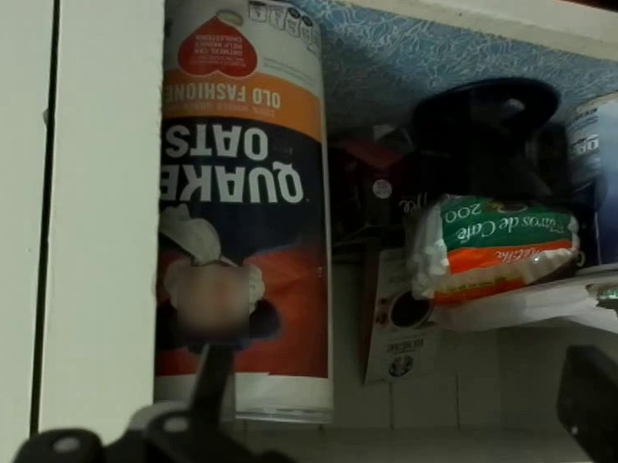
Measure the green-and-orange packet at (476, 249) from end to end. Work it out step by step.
True size ≈ 11.6 cm
Edge pixels: (412, 249), (577, 249)
Size in pixels = 577 - 412 = 165 px
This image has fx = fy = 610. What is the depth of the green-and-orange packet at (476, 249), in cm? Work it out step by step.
Depth = focal length * true size / size in pixels = 610 * 11.6 / 165 = 42.9 cm
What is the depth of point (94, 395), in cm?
25.4
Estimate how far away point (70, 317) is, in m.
0.253
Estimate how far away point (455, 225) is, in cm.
43.2
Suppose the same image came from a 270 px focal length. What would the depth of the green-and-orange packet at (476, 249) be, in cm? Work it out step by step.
Depth = focal length * true size / size in pixels = 270 * 11.6 / 165 = 19.0 cm
